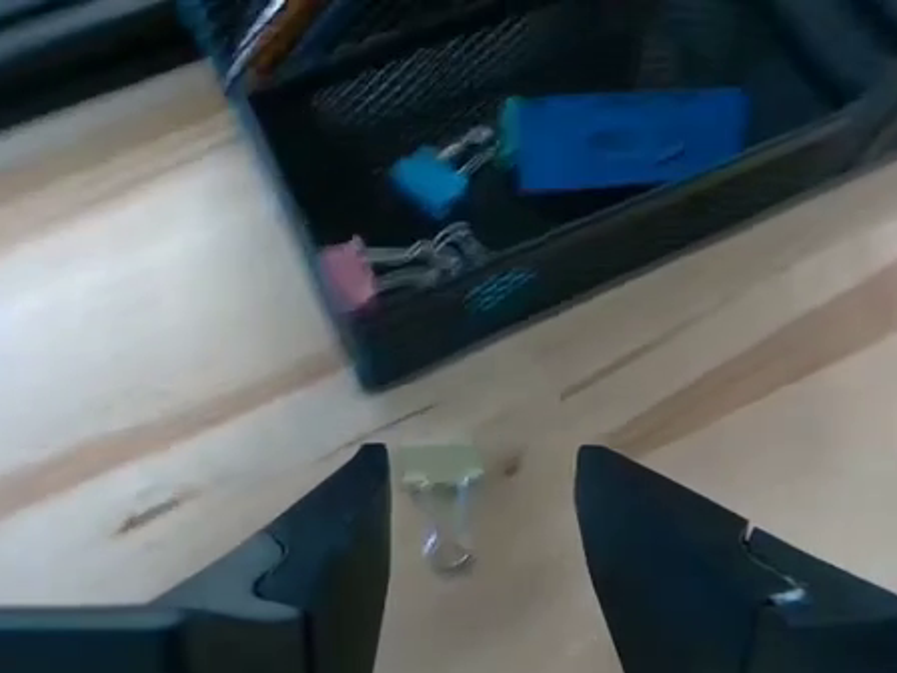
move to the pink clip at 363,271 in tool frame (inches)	left: 1, then up: 1, then forward: 2
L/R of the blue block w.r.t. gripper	right
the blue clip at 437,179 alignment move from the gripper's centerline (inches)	left: 0, then up: 2
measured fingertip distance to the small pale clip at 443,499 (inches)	1
